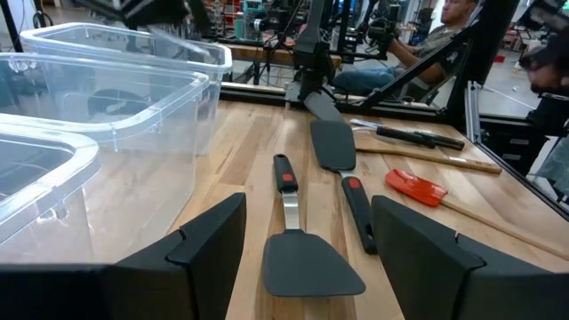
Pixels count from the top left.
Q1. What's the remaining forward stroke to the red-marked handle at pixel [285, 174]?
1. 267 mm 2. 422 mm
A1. 1

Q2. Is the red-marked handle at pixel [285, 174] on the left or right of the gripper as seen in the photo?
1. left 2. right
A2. 1

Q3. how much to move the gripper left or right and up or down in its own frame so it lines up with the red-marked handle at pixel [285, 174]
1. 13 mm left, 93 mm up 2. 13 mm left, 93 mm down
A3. 2

